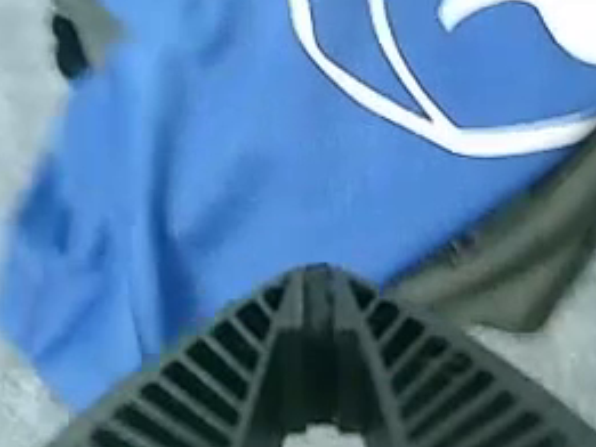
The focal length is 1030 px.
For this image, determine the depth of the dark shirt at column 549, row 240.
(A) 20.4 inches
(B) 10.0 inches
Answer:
(B) 10.0 inches
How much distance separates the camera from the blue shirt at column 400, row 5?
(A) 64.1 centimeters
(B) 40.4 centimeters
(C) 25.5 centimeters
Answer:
(C) 25.5 centimeters
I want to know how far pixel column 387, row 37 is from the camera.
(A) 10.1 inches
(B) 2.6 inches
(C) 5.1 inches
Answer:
(A) 10.1 inches
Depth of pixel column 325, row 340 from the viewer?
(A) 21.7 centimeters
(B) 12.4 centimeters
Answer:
(B) 12.4 centimeters
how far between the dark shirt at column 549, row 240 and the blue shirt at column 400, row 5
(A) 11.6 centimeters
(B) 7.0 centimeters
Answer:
(B) 7.0 centimeters
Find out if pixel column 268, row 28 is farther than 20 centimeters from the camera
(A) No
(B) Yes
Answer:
(B) Yes
